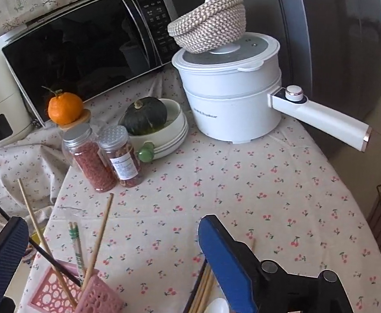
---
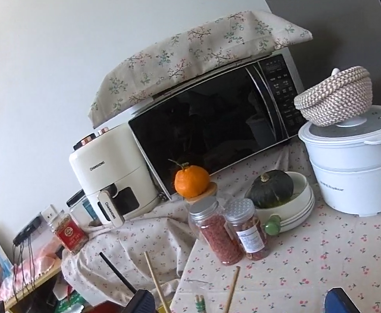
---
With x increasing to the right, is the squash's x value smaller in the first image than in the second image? Yes.
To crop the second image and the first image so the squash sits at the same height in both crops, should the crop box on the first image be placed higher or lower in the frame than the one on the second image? Higher.
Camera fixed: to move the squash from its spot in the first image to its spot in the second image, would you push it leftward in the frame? No.
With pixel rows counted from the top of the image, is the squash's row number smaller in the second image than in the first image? No.
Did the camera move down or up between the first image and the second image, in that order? Up.
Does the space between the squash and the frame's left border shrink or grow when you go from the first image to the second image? Grow.
